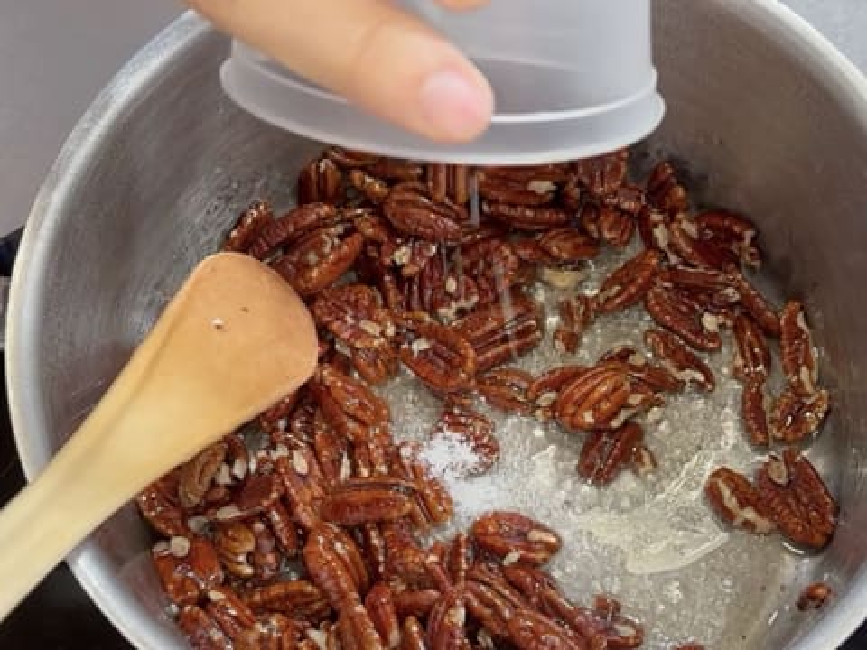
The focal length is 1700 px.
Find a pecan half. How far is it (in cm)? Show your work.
Position in the image: (797, 499)
Edges: (772, 455), (824, 546)
Apparent size = √((824 - 772)² + (546 - 455)²) = 105 px
Actual size ≈ 3.0 cm
Distance from the camera = focal length × actual size / apparent size = 1700 × 3.0 / 105 = 48.6 cm
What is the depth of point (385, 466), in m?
0.50
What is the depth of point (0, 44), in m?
0.54
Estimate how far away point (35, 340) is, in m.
0.44
